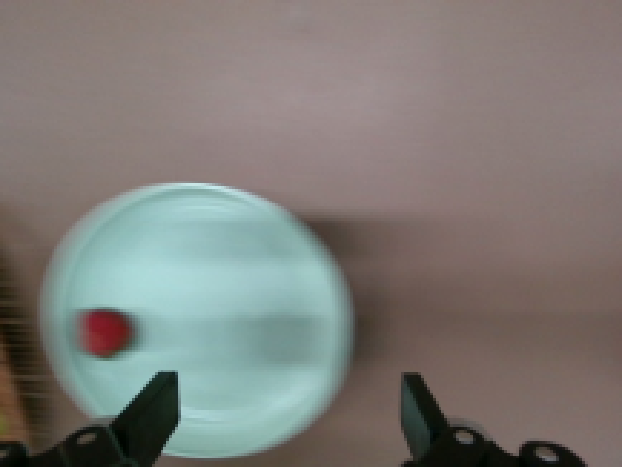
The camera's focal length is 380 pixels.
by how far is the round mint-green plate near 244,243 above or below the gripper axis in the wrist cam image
up 4.9 cm
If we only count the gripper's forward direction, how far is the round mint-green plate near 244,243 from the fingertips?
10.6 cm
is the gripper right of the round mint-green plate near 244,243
yes
